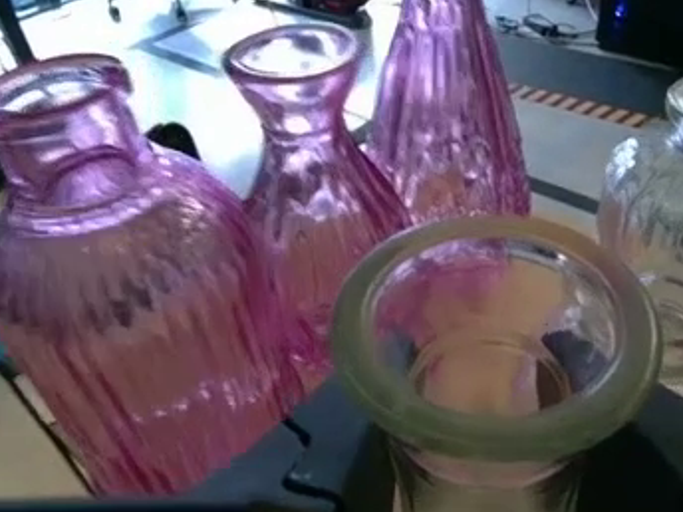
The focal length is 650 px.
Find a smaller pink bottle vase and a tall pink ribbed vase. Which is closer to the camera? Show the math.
Smaller pink bottle vase: pixel (322, 205), depth ≈ 17.9 cm
Tall pink ribbed vase: pixel (130, 290), depth ≈ 13.1 cm
Compare the depths: 13.1 < 17.9
Closer to the camera: tall pink ribbed vase
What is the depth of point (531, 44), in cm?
283.5
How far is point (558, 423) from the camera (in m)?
0.07
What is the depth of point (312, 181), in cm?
17.7
